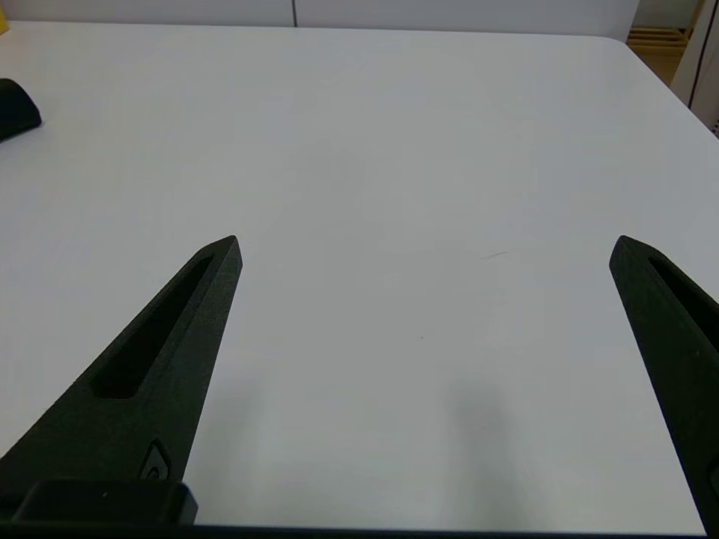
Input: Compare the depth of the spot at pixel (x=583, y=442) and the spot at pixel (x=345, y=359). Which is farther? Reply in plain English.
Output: The spot at pixel (x=345, y=359) is deeper.
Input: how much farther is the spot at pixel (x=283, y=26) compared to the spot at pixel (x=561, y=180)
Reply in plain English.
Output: Close to 0.219 m.
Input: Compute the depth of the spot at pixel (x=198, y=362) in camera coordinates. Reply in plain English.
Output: Roughly 0.105 m.
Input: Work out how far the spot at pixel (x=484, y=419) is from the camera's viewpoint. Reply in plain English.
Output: It's 0.209 m away.
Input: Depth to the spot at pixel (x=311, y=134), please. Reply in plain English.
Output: I'd estimate 0.385 m.
